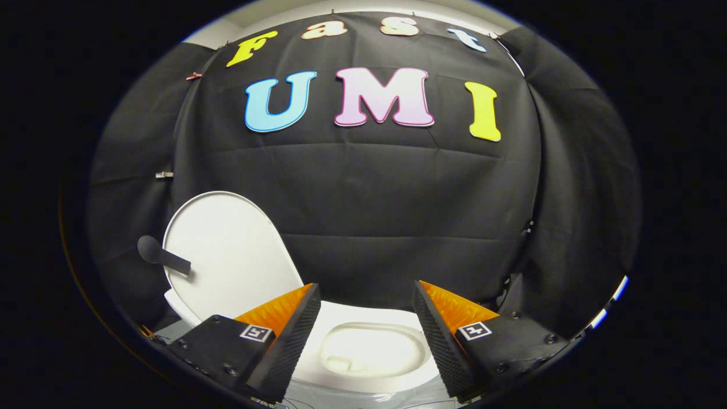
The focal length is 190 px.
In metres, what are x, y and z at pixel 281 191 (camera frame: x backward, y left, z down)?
(-0.692, 0.317, -0.061)

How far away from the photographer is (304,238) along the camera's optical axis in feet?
2.378

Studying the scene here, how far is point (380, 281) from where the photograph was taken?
2.496 ft

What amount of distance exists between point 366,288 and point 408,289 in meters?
0.195

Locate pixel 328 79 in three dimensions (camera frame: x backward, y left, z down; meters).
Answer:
(-0.607, 0.144, -0.576)

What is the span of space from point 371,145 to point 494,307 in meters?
1.251

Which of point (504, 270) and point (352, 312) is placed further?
point (504, 270)

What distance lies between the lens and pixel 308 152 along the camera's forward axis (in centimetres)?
67.0

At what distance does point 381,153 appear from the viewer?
0.662 metres

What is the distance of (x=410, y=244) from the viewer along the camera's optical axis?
722 millimetres

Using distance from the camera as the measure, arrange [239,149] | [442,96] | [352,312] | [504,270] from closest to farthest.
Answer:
[352,312] → [442,96] → [239,149] → [504,270]

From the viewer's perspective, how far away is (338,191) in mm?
693

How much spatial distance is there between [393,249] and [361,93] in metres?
0.709

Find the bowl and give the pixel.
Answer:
(369, 351)

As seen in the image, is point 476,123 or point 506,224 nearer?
point 476,123

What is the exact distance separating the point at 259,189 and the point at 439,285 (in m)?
0.922

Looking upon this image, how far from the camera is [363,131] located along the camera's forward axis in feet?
2.129

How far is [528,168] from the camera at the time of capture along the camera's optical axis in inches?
24.62
